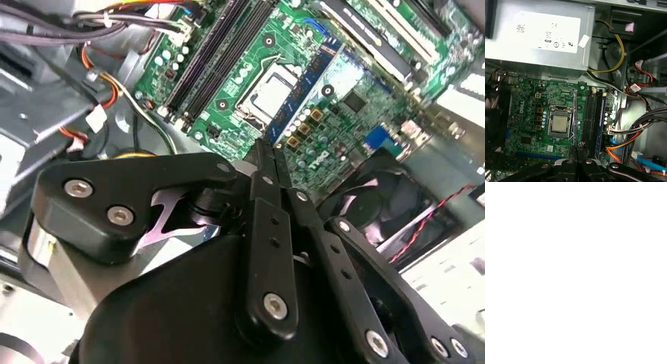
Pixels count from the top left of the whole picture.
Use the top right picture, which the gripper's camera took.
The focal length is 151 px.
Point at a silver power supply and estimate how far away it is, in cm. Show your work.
Position in the image: (533, 34)
Edges: (494, 31), (590, 42)
Size in the image = sqrt((590 - 494)^2 + (42 - 31)^2) = 97 px
Actual size ≈ 11.6 cm
Distance = focal length * actual size / size in the image = 151 * 11.6 / 97 = 18.1 cm
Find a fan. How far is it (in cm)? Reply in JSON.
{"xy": [492, 121], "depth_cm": 21.6}
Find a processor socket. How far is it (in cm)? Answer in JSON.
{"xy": [559, 125], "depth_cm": 31.7}
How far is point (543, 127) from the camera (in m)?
0.315
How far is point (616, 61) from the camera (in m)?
0.336
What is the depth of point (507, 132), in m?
0.318
